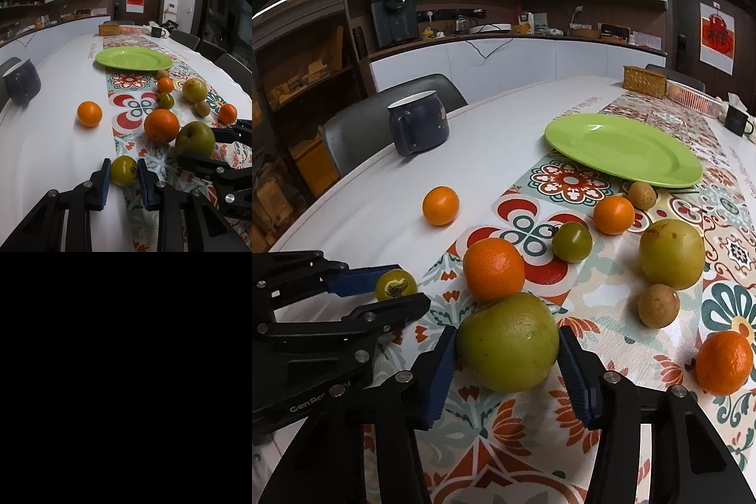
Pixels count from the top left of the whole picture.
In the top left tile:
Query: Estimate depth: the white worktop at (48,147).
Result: 13.5 cm or so.
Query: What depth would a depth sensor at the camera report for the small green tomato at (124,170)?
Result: 9.5 cm from the camera.
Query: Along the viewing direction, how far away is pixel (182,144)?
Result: Estimated at 11.2 cm.
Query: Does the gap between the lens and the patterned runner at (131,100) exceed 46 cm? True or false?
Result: False
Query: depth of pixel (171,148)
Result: It's 14.1 cm away.
